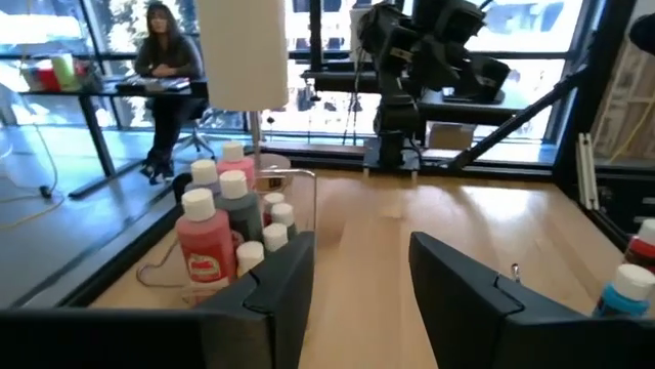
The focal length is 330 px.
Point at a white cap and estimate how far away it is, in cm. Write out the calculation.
Position in the image: (199, 198)
Edge pixels: (195, 190), (201, 220)
Apparent size = sqrt((201 - 195)**2 + (220 - 190)**2) = 31 px
Physical size ~ 3.0 cm
Distance = focal length * physical size / apparent size = 330 * 3.0 / 31 = 31.9 cm
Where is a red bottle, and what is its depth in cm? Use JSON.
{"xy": [640, 254], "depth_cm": 38.8}
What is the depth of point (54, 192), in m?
2.470
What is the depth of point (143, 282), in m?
0.444
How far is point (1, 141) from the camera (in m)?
3.414
